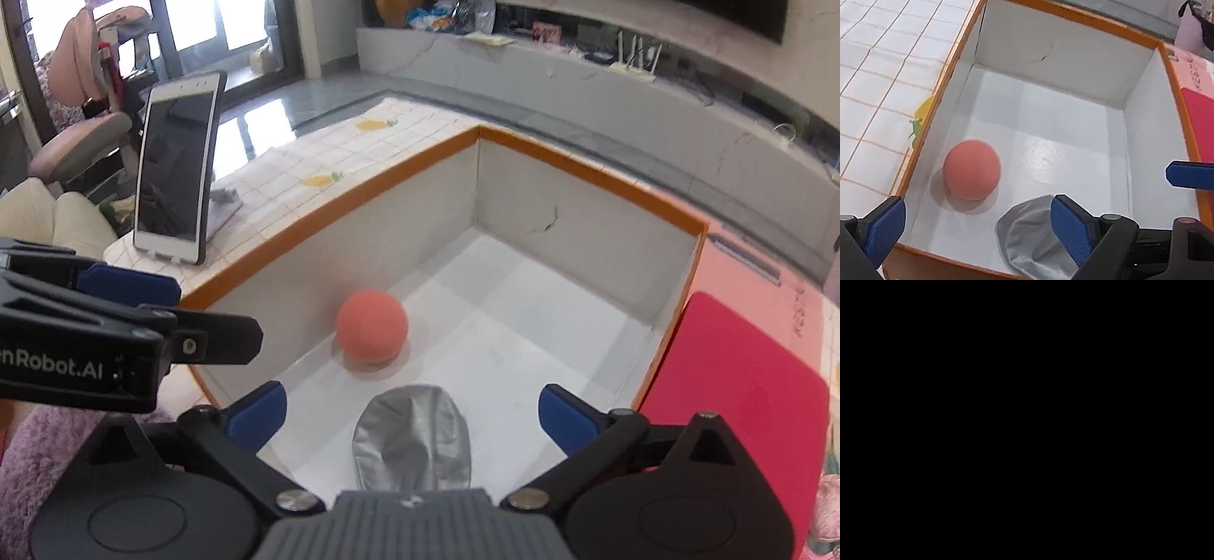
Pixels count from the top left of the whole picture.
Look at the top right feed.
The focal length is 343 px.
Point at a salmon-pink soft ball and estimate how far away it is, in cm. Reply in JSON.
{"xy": [972, 169], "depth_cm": 27.2}
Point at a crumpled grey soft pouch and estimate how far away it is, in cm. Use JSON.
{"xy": [1031, 241], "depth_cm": 26.7}
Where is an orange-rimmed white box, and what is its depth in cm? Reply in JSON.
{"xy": [1072, 13], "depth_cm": 34.4}
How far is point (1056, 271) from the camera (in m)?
0.253
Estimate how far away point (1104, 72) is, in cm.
38.5
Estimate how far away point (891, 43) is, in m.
0.428
